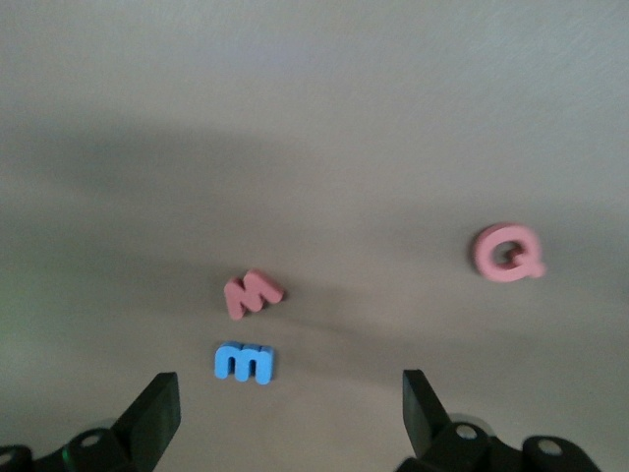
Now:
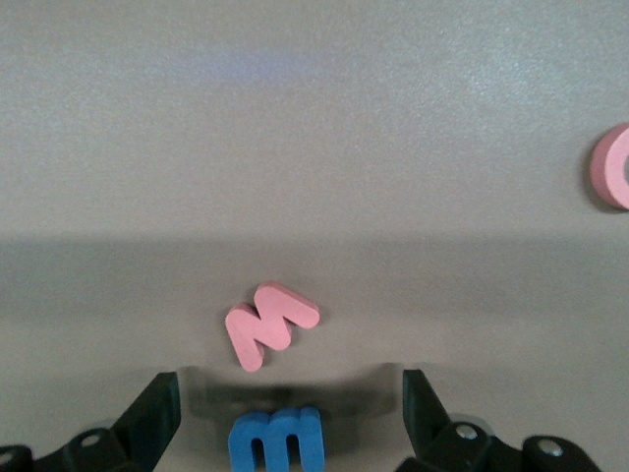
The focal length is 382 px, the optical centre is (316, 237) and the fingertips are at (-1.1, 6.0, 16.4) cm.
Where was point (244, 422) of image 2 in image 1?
[226, 346]
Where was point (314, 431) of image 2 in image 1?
[267, 360]
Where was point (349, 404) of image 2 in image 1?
[293, 348]
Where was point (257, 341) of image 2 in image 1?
[241, 304]
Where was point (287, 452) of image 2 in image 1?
[248, 369]
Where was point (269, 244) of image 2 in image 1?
[259, 246]
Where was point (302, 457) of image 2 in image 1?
[257, 373]
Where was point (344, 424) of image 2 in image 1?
[288, 359]
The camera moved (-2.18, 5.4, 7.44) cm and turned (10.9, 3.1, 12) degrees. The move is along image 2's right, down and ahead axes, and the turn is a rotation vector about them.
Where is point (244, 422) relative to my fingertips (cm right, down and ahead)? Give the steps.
Same point in image 1: (226, 346)
Lens distortion: small
With the camera's turn undone = (226, 346) rotated by (-10.9, -3.1, -12) degrees = (231, 453)
Shift in y = 453 − 422 = 31 px
Pixels from centre = 453 − 237 = 216 px
Depth = (focal length × move down − pixels from centre × move ahead) / shift = (382 × 5.4 − 216 × 7.44) / 31 = (2062.8 − 1607.04) / 31 = 455.76 / 31 = 14.7 cm
Right of the camera = (x − centre x) × depth / focal length = (244 − 316) × 14.7 / 382 = -2.8 cm
Down from the camera = (y − centre y) × depth / focal length = (422 − 237) × 14.7 / 382 = 7.1 cm
Offset = (right, down, depth) − fingertips = (-2.8, 7.1, 14.7) − (-1.1, 6.0, 16.4) = (-1.7, 1.1, -1.7) cm
Would closing now pinch that exact spot? yes
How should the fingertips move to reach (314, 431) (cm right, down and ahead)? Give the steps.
Same point in image 1: (267, 360)
Lens distortion: small
With the camera's turn undone = (267, 360) rotated by (-10.9, -3.1, -12) degrees = (278, 458)
Shift in x = 278 − 314 = -36 px
Pixels from centre = 278 − 316 = -38 px
Depth = (focal length × move right − pixels from centre × move ahead) / shift = (382 × (-2.18) − (-38) × 7.44) / (-36) = (-832.76 − (-282.72)) / (-36) = -550.04 / (-36) = 15.3 cm
Right of the camera = (x − centre x) × depth / focal length = (314 − 316) × 15.3 / 382 = -0.1 cm
Down from the camera = (y − centre y) × depth / focal length = (431 − 237) × 15.3 / 382 = 7.8 cm
Offset = (right, down, depth) − fingertips = (-0.1, 7.8, 15.3) − (-1.1, 6.0, 16.4) = (1.0, 1.8, -1.1) cm
Would closing now pinch that exact spot? maybe
